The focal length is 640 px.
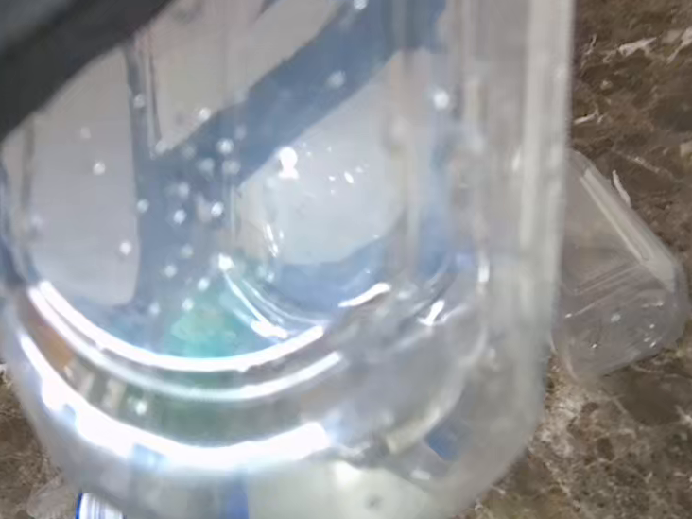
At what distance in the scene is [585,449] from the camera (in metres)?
0.319

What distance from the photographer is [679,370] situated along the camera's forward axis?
12.67 inches

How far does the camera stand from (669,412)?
0.313 meters

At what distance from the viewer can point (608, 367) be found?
12.58 inches

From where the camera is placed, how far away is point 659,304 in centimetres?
29.4

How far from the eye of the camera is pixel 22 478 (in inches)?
18.41

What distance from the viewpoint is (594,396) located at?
0.331 m

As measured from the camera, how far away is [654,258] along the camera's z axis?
290mm
